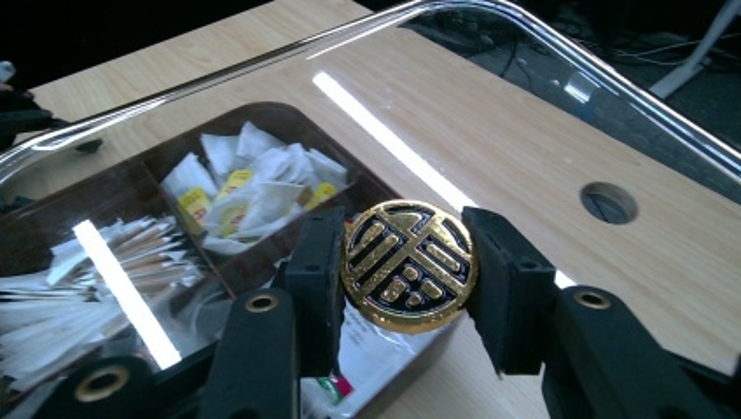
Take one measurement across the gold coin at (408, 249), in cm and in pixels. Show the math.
True span: about 3.2 cm
Endpoints: (408, 201), (408, 332)
Span in the image = 332 - 201 = 131 px
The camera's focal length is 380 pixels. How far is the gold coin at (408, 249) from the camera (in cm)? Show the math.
Distance from the camera = focal length * true span / span in the image = 380 * 3.2 / 131 = 9.3 cm
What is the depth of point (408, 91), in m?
0.444
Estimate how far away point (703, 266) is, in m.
0.303
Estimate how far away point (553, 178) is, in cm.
36.1
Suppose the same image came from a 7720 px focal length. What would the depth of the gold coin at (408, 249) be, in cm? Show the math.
Distance from the camera = focal length * true span / span in the image = 7720 * 3.2 / 131 = 188.6 cm
